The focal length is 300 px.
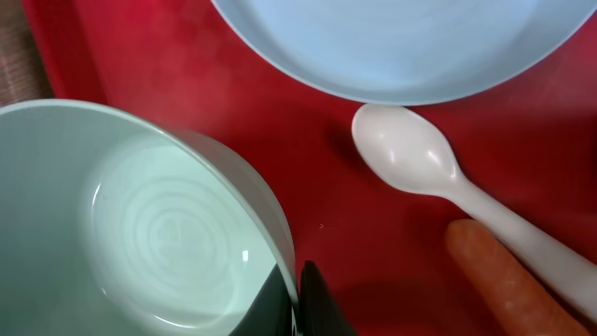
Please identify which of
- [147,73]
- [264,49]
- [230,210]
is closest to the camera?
[230,210]

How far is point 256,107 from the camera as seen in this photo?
5.84 inches

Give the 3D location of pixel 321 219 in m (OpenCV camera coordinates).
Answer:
(0.011, 0.025, 0.150)

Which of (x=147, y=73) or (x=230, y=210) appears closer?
(x=230, y=210)

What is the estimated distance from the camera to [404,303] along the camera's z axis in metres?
0.152

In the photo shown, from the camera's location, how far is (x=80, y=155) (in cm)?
10.2

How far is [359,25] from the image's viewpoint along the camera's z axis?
141 mm

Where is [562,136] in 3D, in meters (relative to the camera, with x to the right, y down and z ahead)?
(0.125, -0.015, 0.142)

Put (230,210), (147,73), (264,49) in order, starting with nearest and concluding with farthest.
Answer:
(230,210)
(264,49)
(147,73)

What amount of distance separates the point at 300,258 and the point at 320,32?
110 millimetres

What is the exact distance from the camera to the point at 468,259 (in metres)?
0.132

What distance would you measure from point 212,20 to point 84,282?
0.125 metres

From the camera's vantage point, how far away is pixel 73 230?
0.108m

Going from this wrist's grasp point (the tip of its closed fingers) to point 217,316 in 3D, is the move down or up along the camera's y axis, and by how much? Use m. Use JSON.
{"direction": "down", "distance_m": 0.023}

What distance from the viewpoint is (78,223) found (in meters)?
0.109

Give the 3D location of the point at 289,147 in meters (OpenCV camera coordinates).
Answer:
(-0.005, -0.010, 0.149)

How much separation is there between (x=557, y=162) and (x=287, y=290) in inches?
5.80

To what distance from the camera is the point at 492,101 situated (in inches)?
5.61

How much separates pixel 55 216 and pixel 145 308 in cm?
4.6

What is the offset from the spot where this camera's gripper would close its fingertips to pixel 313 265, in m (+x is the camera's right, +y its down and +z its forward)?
(0.005, -0.005, -0.007)

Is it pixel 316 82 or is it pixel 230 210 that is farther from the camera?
pixel 316 82

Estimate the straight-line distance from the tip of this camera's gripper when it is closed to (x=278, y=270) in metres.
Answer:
0.012

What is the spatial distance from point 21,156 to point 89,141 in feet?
0.062

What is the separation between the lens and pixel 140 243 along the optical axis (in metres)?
0.109

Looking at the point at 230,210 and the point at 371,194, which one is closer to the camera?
the point at 230,210

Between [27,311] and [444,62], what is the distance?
0.189 m

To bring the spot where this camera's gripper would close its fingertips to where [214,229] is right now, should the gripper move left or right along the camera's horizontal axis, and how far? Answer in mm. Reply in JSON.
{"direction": "left", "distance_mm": 29}
